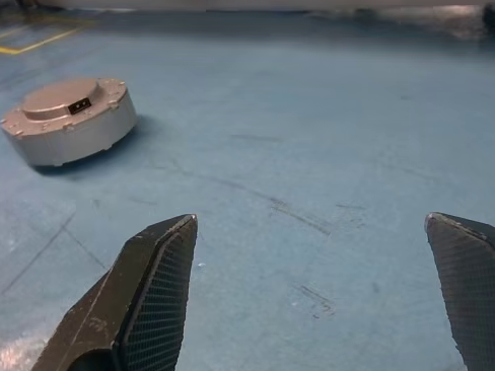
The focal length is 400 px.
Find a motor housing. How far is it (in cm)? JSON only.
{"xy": [69, 121], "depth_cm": 27.5}
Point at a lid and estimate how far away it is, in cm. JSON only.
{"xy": [65, 98], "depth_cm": 28.6}
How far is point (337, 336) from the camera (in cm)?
15.5
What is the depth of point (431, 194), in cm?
21.0
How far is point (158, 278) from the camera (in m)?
0.076
